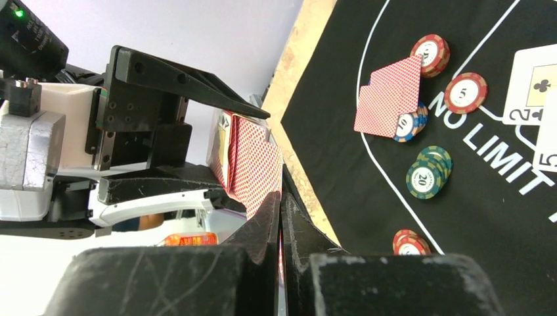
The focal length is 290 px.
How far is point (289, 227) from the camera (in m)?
0.09
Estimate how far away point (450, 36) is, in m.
0.29
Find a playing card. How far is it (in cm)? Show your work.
Position in the image: (533, 82)
Edges: (525, 124), (540, 46)
Size in the image = sqrt((540 - 525)**2 + (124 - 46)**2) = 79 px
Physical size ~ 6.3 cm
Distance from the camera = focal length * physical size / size in the image = 290 * 6.3 / 79 = 23.1 cm
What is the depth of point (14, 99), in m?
0.15
